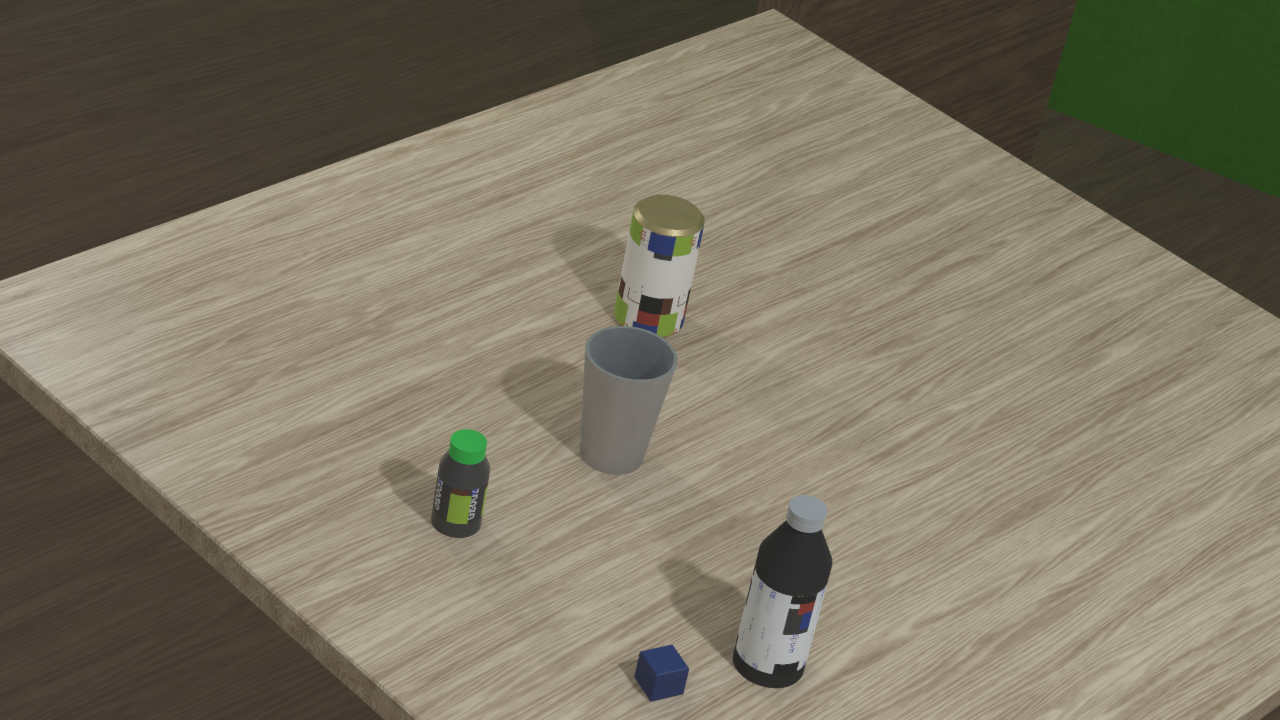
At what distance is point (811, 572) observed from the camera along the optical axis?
2.07m

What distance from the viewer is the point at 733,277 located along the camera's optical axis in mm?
2605

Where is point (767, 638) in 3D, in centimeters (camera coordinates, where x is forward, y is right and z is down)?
(210.9, 10.0, 21.8)

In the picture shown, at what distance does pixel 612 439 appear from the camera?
2.30 metres

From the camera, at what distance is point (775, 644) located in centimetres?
211.0

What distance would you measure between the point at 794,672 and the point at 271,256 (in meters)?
0.69

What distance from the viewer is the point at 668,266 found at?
2448mm

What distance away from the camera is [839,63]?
9.800ft

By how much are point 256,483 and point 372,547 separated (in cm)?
12.0

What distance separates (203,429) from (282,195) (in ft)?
1.24

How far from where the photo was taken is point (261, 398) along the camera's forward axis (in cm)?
233.2

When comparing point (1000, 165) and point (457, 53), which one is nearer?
point (1000, 165)

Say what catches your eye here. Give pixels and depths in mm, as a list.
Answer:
- bottle (785, 597): 2082 mm
- cup (623, 396): 2264 mm

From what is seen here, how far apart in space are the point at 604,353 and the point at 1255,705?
0.62 metres

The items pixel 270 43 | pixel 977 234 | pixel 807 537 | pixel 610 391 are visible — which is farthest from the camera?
pixel 270 43

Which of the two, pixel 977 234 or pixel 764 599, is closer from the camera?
pixel 764 599

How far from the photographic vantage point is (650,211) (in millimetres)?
2448

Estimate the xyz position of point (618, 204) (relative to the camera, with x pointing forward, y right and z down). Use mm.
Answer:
(2678, -21, -155)
